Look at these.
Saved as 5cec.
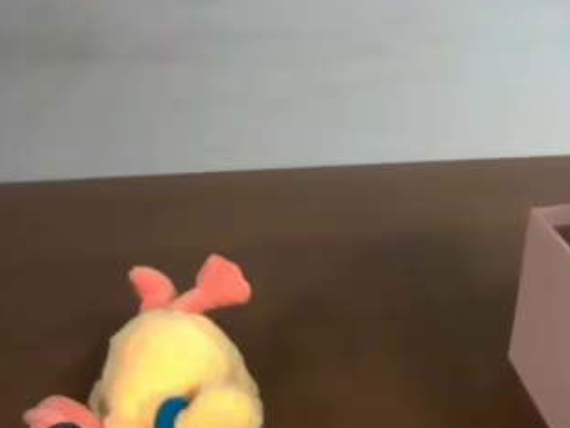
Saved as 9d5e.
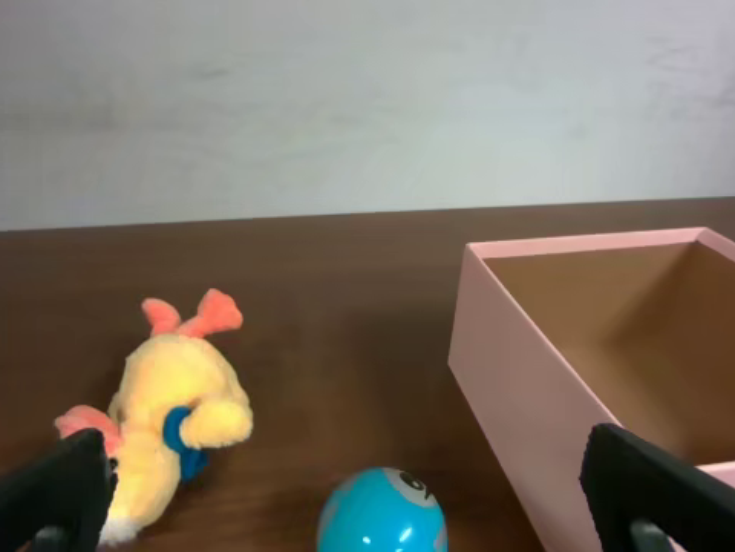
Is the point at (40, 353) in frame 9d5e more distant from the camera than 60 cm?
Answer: No.
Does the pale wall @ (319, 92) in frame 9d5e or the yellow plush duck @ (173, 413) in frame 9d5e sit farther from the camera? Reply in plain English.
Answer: The pale wall sits farther back.
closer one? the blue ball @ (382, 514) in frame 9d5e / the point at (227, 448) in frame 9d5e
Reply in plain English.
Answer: the blue ball @ (382, 514) in frame 9d5e
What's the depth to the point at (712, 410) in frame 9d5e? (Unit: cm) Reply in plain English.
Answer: Roughly 34.4 cm.
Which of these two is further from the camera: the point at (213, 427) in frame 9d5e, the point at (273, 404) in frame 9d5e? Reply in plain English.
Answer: The point at (273, 404) in frame 9d5e is the farther one.
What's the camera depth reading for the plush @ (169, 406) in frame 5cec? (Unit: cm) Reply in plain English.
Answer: Looks like 27.3 cm.
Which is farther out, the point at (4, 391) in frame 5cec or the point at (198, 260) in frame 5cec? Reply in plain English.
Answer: The point at (198, 260) in frame 5cec is deeper.
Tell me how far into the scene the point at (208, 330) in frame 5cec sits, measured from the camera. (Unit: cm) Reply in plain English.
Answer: Close to 30.6 cm.
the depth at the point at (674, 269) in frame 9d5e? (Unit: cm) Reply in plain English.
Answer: The point at (674, 269) in frame 9d5e sits about 36.7 cm away.
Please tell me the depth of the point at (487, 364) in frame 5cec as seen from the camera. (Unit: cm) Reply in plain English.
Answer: Close to 34.8 cm.
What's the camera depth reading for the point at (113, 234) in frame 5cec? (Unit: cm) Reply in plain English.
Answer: It's about 53.0 cm away.
